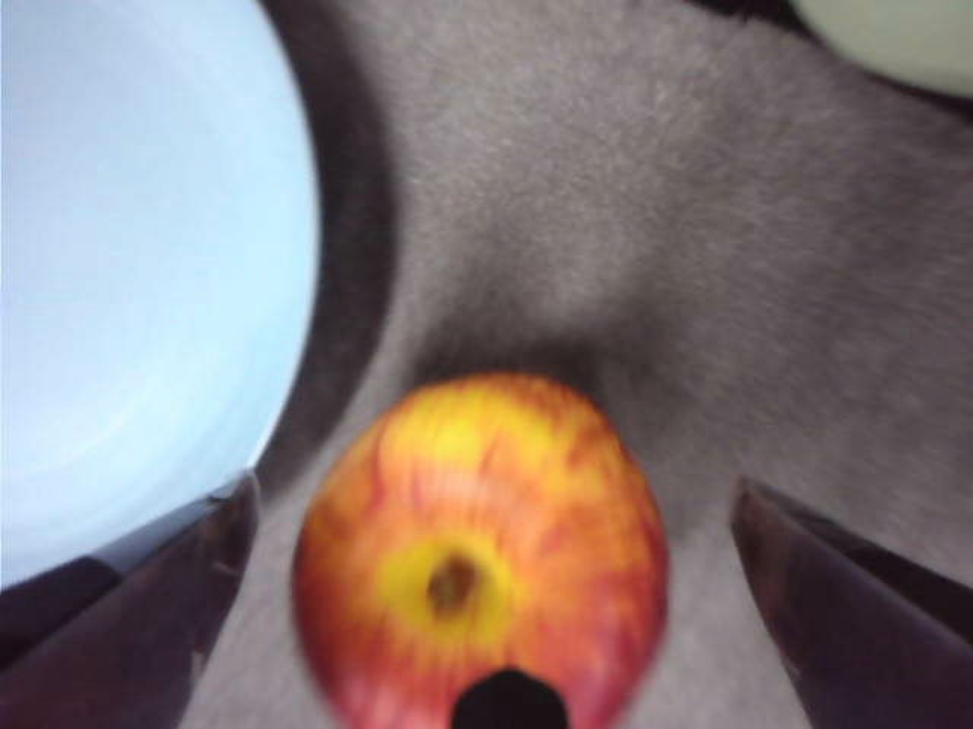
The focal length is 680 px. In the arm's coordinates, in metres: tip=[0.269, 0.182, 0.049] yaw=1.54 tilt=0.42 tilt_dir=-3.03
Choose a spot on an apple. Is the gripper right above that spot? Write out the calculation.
Apple: at (479, 532)
Going straight down, the gripper lands at: (498, 494)
Gap right in the picture ≈ -0.001 m
Gap up in the picture ≈ -0.002 m
Picture right, in the arm's axes = (cos(yaw), sin(yaw)) = (cos(1.54), sin(1.54)) = (0.031, 1.000)
Picture up, in the arm's axes = (-sin(yaw), cos(yaw)) = (-1.000, 0.031)
Move = gap right × picture right + gap up × picture up = -0.001 × (0.031, 1.000) + (-0.002) × (-1.000, 0.031) = (0.002, -0.001) m
Target = tip + move = (0.269, 0.182) + (0.002, -0.001) = (0.271, 0.181) m
Length of the move = √(0.002² + (-0.001)²) = 0.002 m
Lined up (within 0.02 m)? 0.002 < 0.02, so yes
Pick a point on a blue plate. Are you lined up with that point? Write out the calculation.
Blue plate: at (123, 274)
Going straight down, the gripper lands at: (498, 494)
Gap right in the picture ≈ -0.097 m
Gap up in the picture ≈ 0.049 m
Picture right, in the arm's axes = (cos(yaw), sin(yaw)) = (cos(1.54), sin(1.54)) = (0.031, 1.000)
Picture up, in the arm's axes = (-sin(yaw), cos(yaw)) = (-1.000, 0.031)
Move = gap right × picture right + gap up × picture up = -0.097 × (0.031, 1.000) + 0.049 × (-1.000, 0.031) = (-0.052, -0.095) m
Target = tip + move = (0.269, 0.182) + (-0.052, -0.095) = (0.217, 0.087) m
Length of the move = √((-0.052)² + (-0.095)²) = 0.108 m
Lined up (within 0.02 m)? 0.108 ≥ 0.02, so no
